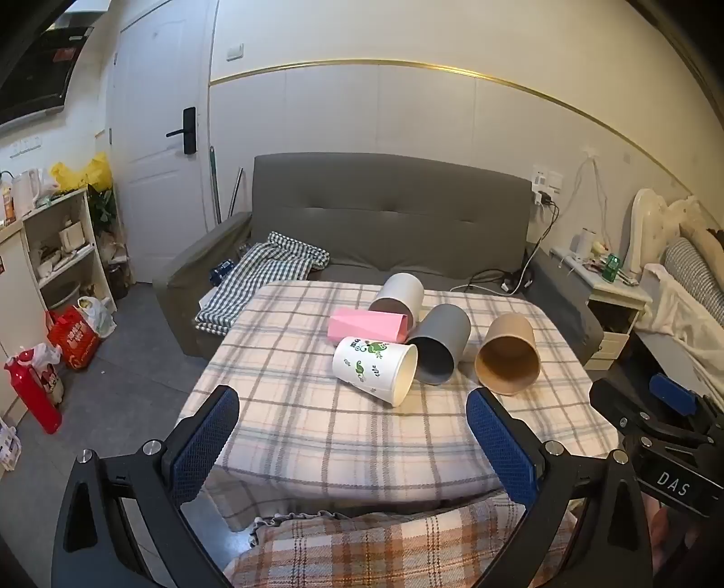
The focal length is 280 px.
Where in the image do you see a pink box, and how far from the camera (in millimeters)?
(366, 325), 351 millimeters

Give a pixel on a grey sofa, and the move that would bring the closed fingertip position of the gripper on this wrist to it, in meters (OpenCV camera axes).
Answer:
[388,212], offset (0.143, -0.413, 0.895)

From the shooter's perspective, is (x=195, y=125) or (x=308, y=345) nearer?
(x=308, y=345)

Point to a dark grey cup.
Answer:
(441, 346)

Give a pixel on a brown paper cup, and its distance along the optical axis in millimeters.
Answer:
(508,355), 365 millimeters

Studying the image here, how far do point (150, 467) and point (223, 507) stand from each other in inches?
11.38

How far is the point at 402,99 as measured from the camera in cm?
87.7

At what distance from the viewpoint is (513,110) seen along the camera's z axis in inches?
31.39

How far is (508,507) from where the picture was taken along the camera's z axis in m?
0.179

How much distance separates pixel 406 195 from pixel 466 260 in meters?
0.349

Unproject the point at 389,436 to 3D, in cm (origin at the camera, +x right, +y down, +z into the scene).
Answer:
(4.0, 13.5, 27.3)

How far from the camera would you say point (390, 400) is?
0.283 metres

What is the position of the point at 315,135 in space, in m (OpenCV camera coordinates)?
(-0.157, -0.741, 1.011)

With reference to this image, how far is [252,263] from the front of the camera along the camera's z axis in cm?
93.1

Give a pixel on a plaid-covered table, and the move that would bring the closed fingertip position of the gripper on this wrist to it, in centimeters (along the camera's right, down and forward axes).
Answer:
(316,434), offset (-3.7, 9.6, 14.1)

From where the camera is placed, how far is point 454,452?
0.251m

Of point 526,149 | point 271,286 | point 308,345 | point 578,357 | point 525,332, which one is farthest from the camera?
point 526,149

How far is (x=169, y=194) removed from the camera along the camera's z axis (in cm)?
122.7

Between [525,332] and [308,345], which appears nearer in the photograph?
[525,332]

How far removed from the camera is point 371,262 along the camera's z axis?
3.624 ft

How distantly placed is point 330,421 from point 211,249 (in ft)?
2.875

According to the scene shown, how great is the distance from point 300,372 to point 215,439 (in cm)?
27.0

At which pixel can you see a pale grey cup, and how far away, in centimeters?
(398,294), 39.2 centimeters
